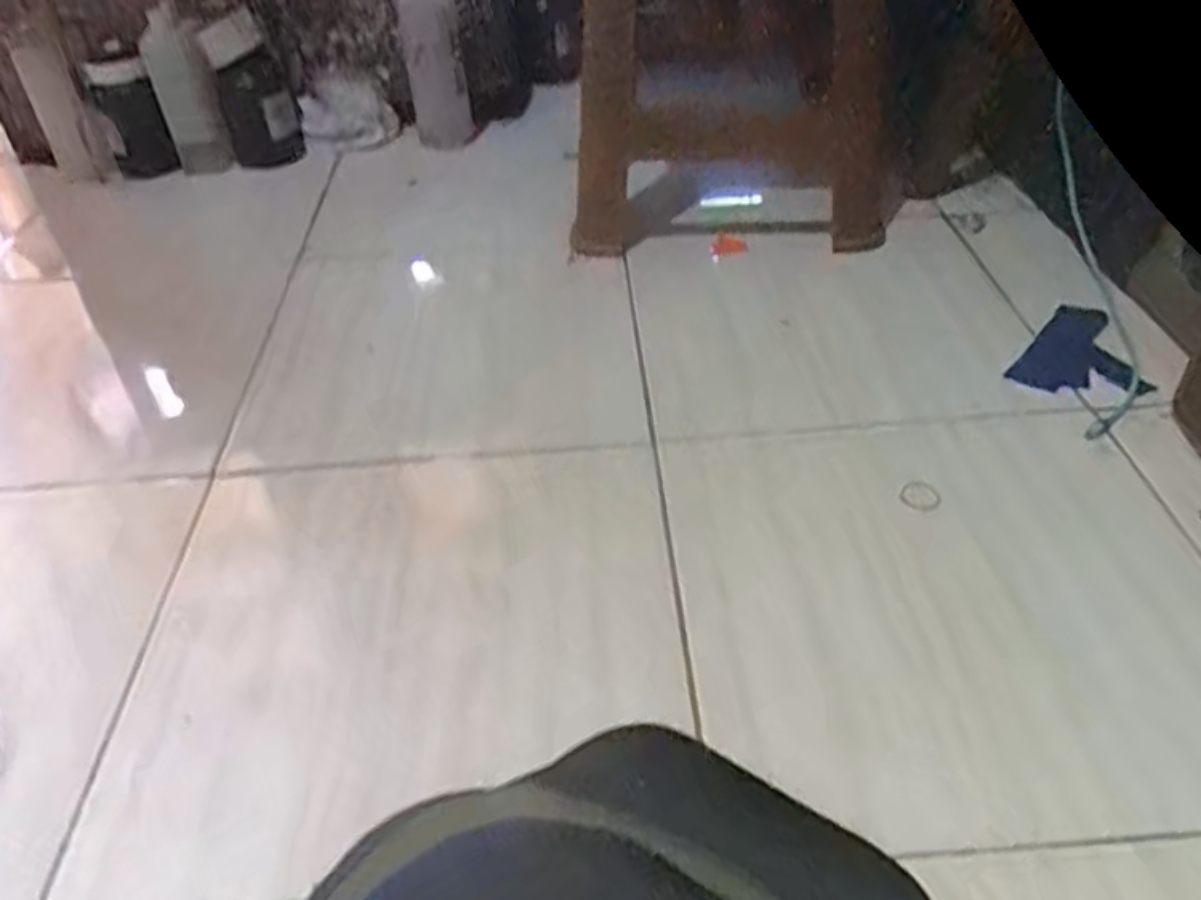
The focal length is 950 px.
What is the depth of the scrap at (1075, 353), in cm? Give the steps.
Opposite edges: (1003, 373), (1131, 373)
Real size ≈ 12.7 cm
Size in the image = 1131 - 1003 = 128 px
Depth = focal length · real size / size in the image = 950 · 12.7 / 128 = 94.3 cm
